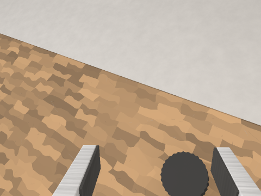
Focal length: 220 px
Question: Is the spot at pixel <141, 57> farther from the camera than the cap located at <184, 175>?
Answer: Yes.

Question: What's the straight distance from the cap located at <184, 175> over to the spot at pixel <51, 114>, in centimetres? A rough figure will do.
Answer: ~21 centimetres.

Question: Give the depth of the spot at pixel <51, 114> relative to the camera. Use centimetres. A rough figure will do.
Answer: ~31 centimetres.

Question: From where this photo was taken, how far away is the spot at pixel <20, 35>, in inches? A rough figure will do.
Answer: ~63 inches.

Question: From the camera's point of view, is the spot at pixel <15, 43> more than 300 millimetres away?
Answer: Yes.

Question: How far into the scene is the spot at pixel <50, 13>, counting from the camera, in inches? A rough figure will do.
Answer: ~63 inches.

